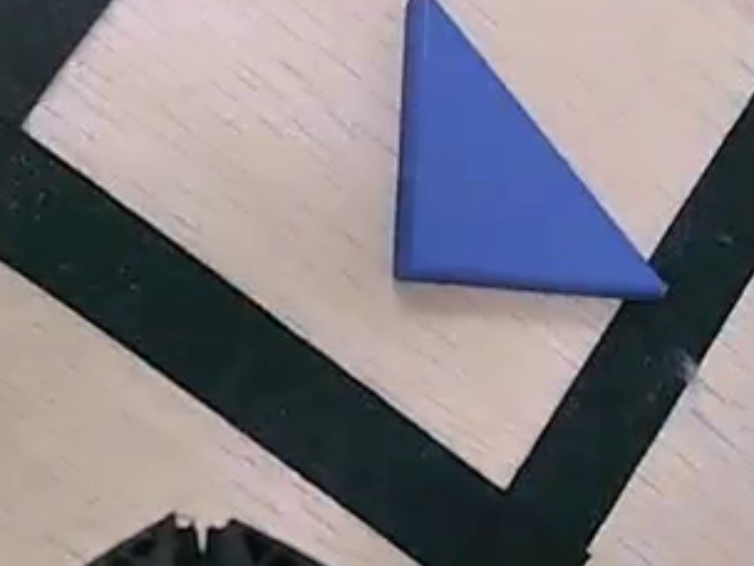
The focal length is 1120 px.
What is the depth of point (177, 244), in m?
0.183
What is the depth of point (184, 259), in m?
0.184
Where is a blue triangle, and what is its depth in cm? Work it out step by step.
Pixel: (494, 170)
Endpoints: (393, 260), (545, 137)
Size in the image = sqrt((545 - 393)^2 + (260 - 137)^2) = 196 px
True size ≈ 3.3 cm
Depth = focal length * true size / size in the image = 1120 * 3.3 / 196 = 18.9 cm
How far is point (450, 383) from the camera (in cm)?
19.2
